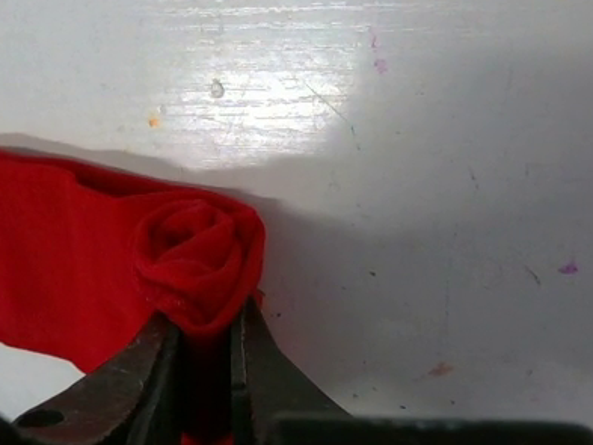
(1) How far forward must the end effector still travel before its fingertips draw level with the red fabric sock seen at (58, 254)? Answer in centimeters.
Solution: 2.9
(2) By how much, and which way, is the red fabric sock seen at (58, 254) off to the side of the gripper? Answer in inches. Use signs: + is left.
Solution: +1.9
